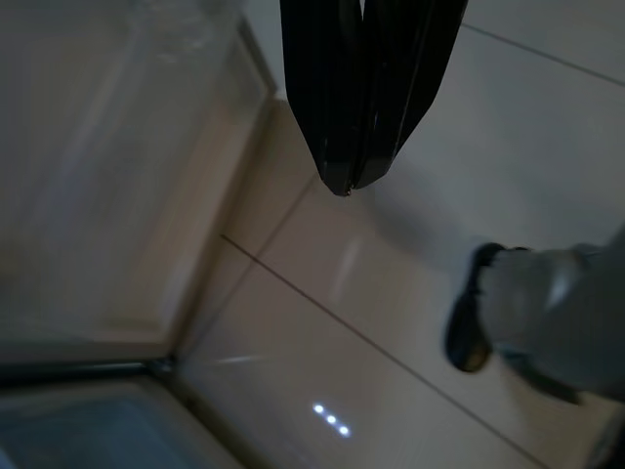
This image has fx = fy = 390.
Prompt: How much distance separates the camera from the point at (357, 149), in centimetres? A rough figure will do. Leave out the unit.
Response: 8

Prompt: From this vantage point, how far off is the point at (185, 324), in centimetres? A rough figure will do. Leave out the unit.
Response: 67

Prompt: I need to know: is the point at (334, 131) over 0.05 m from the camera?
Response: Yes.

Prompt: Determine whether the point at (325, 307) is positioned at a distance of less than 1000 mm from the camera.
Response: Yes.

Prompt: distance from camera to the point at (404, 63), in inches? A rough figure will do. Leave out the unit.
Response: 3

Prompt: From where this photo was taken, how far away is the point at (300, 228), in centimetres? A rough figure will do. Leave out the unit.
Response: 67

